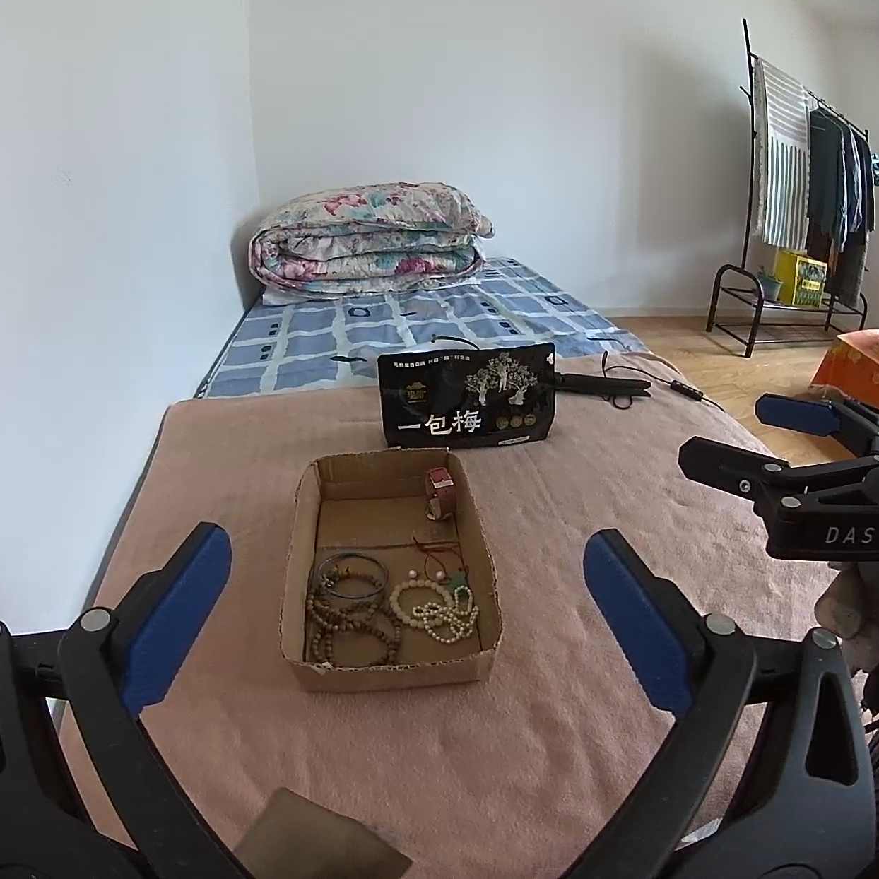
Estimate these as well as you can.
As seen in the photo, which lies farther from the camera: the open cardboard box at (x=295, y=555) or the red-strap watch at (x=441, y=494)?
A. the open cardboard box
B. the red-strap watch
B
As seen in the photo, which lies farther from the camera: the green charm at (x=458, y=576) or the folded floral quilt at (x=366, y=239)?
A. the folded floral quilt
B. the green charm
A
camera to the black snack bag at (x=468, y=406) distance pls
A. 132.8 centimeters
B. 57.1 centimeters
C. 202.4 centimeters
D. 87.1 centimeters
B
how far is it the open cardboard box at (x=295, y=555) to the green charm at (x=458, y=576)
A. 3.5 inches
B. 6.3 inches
B
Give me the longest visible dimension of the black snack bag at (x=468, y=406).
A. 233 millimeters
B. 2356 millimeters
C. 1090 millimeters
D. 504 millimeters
A
